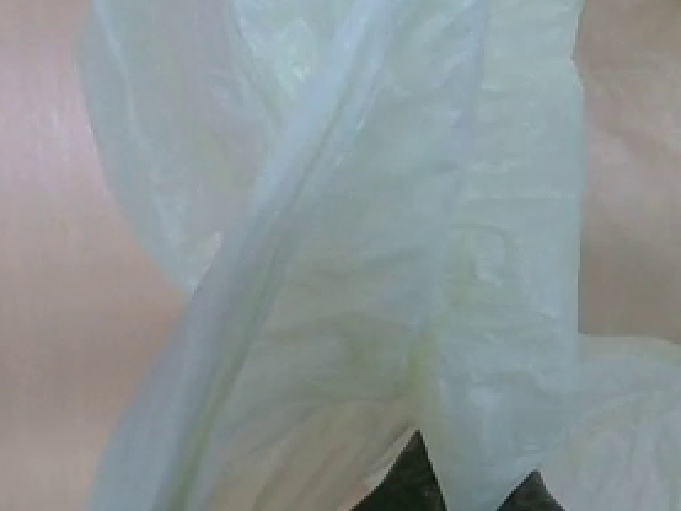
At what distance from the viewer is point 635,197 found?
10.04 inches

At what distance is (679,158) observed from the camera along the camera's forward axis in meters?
0.255

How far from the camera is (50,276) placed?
0.251 m

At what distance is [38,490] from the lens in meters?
0.253

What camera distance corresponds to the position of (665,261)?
0.842ft

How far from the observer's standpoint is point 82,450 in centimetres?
25.3

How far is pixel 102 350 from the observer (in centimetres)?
25.2

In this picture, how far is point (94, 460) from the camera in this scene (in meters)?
0.253

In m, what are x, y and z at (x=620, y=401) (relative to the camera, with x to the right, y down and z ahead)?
(0.072, 0.037, 0.246)

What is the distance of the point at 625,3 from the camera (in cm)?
25.4
